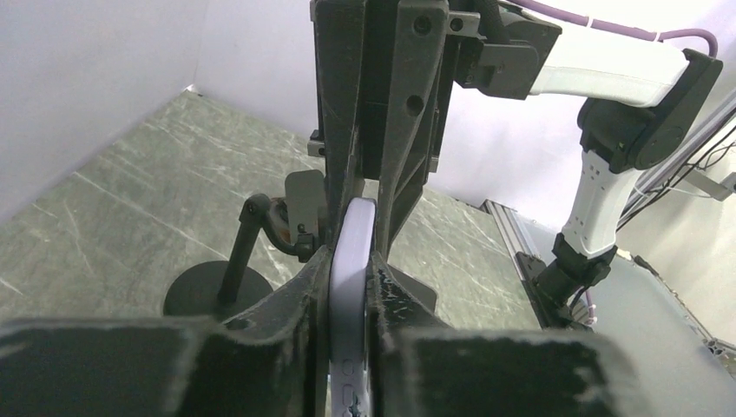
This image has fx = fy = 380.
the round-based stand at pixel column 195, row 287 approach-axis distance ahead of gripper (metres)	0.098
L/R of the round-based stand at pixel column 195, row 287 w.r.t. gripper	left
